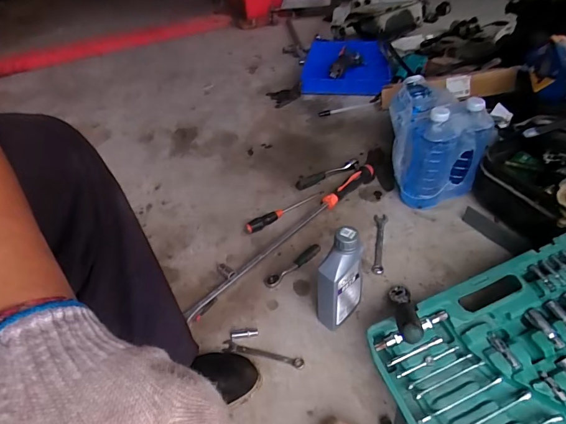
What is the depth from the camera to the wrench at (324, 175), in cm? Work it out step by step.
Edges: (295, 186), (358, 161)
Real size parallel to the image plane ≈ 19.4 cm
Size in the image = √((358 − 295)² + (186 − 161)²) = 68 px
Focal length ≈ 370 px
Distance from the camera = focal length × real size ÷ size in the image = 370 × 19.4 ÷ 68 = 105.6 cm
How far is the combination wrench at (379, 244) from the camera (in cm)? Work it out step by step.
Edges: (382, 214), (378, 275)
Real size parallel to the image plane ≈ 14.3 cm
Size in the image = √((382 − 378)² + (275 − 214)²) = 61 px
Distance from the camera = focal length × real size ÷ size in the image = 370 × 14.3 ÷ 61 = 86.7 cm
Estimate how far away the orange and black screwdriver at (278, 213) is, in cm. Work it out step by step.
Edges: (245, 230), (322, 191)
Real size parallel to the image plane ≈ 22.1 cm
Size in the image = √((322 − 245)² + (230 − 191)²) = 86 px
Distance from the camera = focal length × real size ÷ size in the image = 370 × 22.1 ÷ 86 = 95.1 cm
